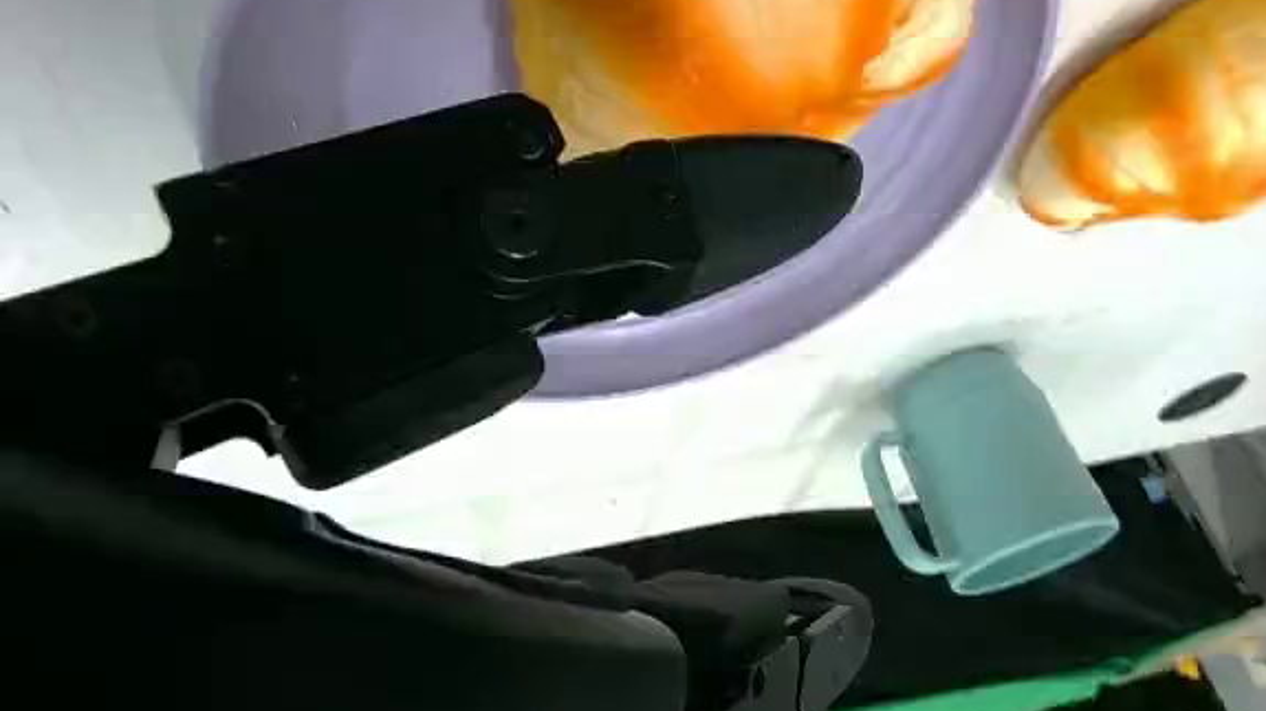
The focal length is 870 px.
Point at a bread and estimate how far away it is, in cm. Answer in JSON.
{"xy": [738, 9], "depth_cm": 15.1}
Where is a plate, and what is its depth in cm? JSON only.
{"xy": [969, 186], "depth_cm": 24.8}
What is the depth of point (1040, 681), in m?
0.91
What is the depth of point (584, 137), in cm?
17.3
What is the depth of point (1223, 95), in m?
0.24
